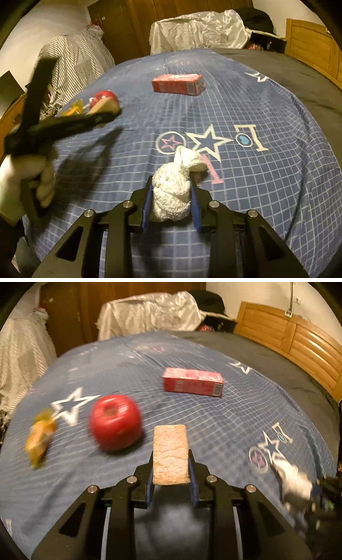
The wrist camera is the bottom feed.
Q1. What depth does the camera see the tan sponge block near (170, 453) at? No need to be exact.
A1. Around 9 cm.

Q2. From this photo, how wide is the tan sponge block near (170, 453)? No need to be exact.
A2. About 3 cm.

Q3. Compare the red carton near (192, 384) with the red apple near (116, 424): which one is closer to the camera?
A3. The red apple, it seems.

